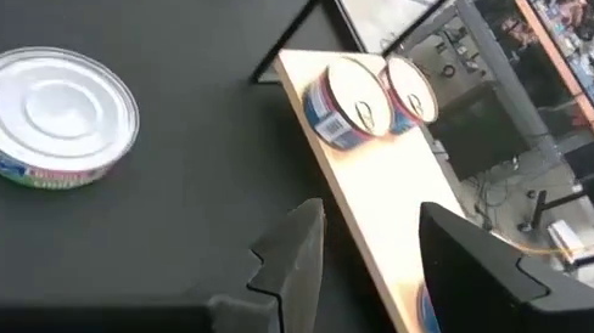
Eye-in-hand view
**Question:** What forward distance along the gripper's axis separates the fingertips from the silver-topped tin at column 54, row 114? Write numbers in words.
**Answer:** twelve centimetres

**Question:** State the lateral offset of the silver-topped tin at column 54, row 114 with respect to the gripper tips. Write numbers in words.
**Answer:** left: eighteen centimetres

